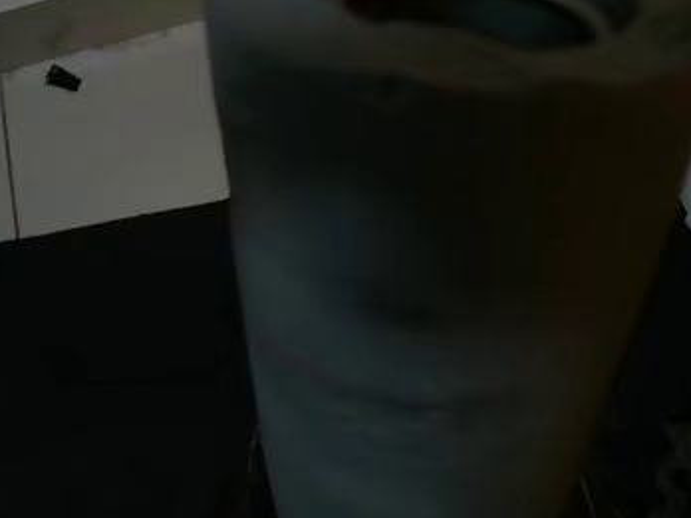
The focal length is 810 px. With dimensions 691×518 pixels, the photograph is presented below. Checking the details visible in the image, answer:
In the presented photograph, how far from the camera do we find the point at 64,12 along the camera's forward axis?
70.6 cm

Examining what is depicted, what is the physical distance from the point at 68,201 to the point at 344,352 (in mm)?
762

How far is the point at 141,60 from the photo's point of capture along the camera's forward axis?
0.767 meters

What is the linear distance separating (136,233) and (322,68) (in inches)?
28.72

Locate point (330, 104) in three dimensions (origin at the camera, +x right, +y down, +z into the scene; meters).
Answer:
(-0.001, -0.009, 0.047)

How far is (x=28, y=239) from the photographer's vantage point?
0.774 metres

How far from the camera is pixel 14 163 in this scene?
2.577ft

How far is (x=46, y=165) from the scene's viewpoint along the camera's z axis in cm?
77.7

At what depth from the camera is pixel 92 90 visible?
2.546 ft

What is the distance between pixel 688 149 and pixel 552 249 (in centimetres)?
1.1

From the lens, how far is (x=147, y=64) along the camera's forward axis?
0.765 m

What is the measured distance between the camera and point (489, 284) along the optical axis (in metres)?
0.051

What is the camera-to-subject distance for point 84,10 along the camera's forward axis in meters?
0.706

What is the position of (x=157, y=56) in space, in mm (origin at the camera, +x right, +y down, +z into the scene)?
(-174, -187, 764)

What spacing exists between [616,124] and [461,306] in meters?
0.014

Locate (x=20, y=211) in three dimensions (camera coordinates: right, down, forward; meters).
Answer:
(-0.311, -0.045, 0.777)

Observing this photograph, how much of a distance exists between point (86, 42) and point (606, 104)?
30.80 inches
